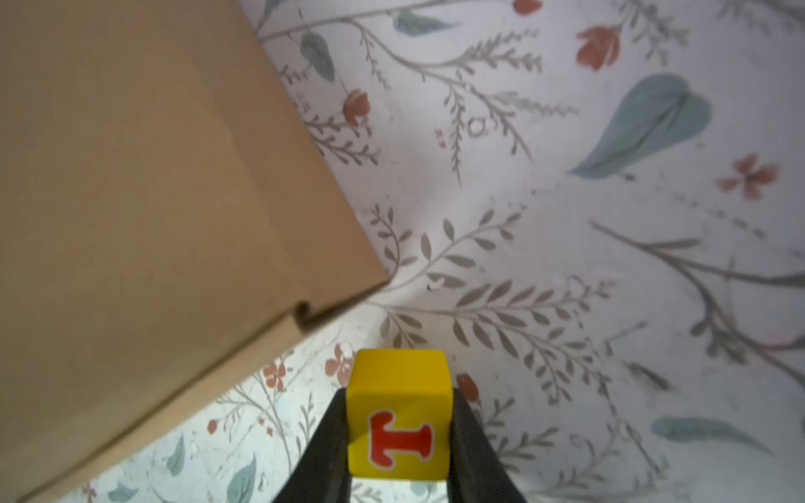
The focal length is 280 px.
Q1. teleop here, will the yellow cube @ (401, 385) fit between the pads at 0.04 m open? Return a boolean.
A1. True

